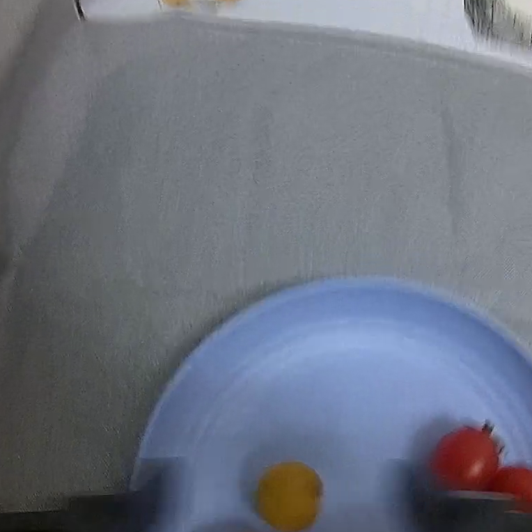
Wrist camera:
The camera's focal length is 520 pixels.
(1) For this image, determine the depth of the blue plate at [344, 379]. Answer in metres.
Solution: Approx. 0.219 m.
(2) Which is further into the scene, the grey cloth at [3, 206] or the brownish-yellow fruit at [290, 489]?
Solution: The grey cloth.
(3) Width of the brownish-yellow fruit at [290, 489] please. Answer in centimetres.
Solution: Approx. 2.4 cm.
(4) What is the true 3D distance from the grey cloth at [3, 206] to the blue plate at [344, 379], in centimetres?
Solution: Approx. 18.1 cm.
